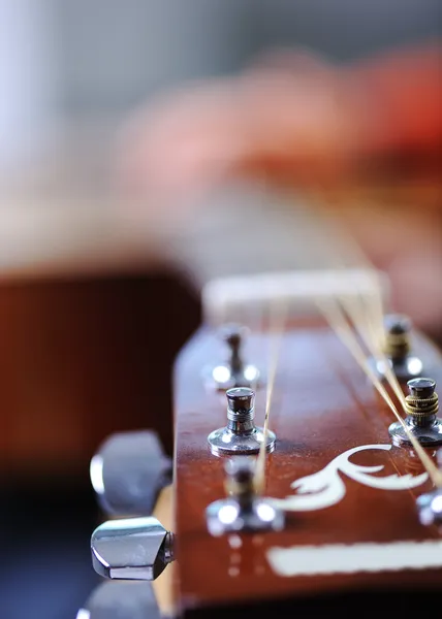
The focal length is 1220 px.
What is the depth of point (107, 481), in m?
0.217
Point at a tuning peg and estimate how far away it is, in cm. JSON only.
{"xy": [130, 473], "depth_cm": 21.7}
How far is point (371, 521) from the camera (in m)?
0.177
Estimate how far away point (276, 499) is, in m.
0.183
